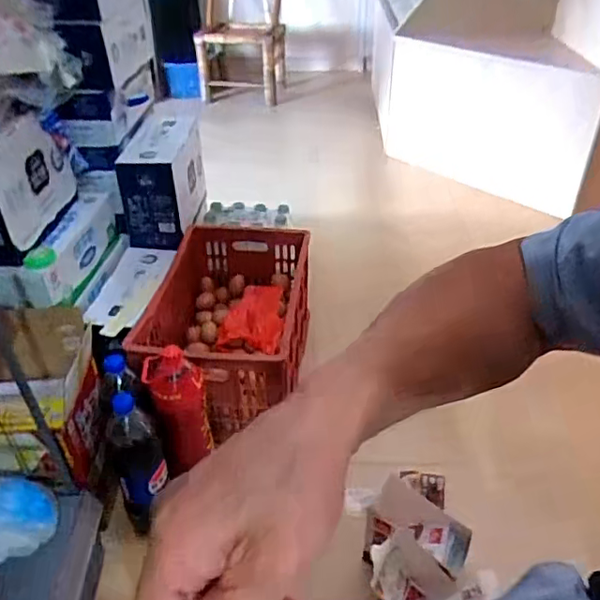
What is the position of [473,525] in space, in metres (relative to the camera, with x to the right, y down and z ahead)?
(0.343, 0.445, 1.088)

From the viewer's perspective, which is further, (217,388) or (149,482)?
(217,388)

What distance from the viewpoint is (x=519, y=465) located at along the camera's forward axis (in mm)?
1116

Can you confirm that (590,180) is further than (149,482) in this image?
Yes

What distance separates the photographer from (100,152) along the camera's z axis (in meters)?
1.064

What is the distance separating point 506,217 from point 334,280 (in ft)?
1.878

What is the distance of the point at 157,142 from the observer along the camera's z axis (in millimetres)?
1112

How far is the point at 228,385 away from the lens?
1040 millimetres

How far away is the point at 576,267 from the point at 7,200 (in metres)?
0.956

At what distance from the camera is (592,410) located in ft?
3.692

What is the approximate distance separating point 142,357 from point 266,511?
801 millimetres

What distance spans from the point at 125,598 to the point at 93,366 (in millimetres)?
437

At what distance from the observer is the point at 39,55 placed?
893mm

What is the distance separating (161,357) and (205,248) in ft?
1.406

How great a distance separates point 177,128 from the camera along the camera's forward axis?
1.125 m

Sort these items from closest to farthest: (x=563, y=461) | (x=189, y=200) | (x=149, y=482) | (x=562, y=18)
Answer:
(x=149, y=482), (x=563, y=461), (x=189, y=200), (x=562, y=18)

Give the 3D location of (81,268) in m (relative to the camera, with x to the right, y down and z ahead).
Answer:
(-0.445, -0.064, 1.121)

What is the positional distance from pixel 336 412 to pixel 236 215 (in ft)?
3.586

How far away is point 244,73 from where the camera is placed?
1634 mm

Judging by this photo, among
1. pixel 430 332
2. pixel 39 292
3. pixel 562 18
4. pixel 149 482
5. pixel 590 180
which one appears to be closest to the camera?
pixel 430 332

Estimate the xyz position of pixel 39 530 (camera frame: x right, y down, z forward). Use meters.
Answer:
(-0.350, 0.310, 0.743)

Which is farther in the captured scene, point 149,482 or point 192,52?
point 192,52

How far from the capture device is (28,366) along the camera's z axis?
37.98 inches
